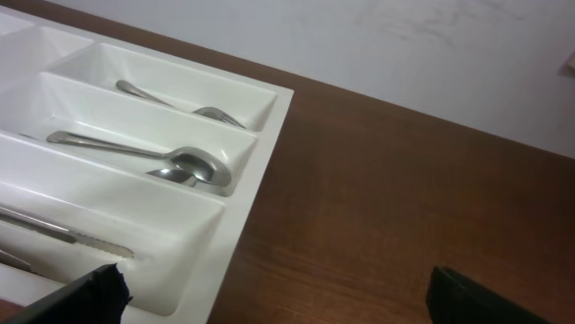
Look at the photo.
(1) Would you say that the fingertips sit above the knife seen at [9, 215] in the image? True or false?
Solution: False.
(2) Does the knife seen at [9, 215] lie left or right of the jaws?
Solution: Left.
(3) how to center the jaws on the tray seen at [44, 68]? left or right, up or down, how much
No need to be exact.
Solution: Left: 252 millimetres, then up: 24 millimetres.
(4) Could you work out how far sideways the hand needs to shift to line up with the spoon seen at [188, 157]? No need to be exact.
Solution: Left: 90 millimetres.
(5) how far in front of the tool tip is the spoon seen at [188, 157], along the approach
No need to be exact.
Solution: 232 millimetres.
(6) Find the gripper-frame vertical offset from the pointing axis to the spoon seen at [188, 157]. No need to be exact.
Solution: Down: 60 millimetres.
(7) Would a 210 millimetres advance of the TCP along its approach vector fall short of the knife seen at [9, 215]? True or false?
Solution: False.
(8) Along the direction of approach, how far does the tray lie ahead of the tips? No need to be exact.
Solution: 282 millimetres.
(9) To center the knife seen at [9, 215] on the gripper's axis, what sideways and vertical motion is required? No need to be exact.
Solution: Left: 213 millimetres, then down: 71 millimetres.
